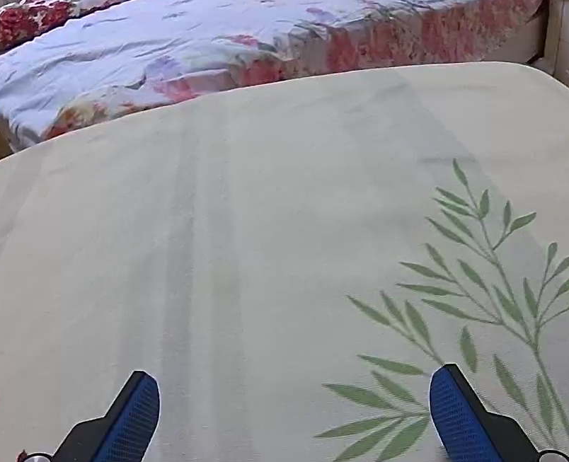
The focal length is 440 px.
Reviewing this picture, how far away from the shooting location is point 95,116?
1.122 feet

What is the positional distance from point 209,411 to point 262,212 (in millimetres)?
106

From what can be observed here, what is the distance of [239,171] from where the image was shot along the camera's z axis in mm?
247

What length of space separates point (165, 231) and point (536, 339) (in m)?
0.177

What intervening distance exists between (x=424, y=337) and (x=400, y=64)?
667mm

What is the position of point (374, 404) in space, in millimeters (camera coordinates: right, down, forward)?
(30, 57, 135)

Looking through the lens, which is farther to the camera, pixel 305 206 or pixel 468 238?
pixel 305 206

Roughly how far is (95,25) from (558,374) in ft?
3.234

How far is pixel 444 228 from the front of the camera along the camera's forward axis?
0.633 ft

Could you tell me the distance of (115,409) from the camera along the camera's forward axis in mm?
92

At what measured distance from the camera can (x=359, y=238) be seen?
0.195m

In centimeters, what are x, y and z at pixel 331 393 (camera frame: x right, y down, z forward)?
(1.6, 5.5, 14.0)

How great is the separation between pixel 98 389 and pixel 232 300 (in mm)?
66

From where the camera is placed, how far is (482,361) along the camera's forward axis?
14.0 cm

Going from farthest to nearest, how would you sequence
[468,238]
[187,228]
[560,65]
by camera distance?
[560,65], [187,228], [468,238]

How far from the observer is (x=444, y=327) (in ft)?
0.503

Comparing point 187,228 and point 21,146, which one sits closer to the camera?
point 187,228

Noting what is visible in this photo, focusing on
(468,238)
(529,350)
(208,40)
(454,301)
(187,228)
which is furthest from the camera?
(208,40)

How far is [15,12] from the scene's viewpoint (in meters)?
0.847

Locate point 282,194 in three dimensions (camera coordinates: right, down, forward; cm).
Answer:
(-0.1, -1.9, 22.6)

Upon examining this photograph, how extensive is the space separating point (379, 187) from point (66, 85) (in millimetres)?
475

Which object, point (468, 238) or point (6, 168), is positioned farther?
point (6, 168)

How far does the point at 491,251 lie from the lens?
0.179 m
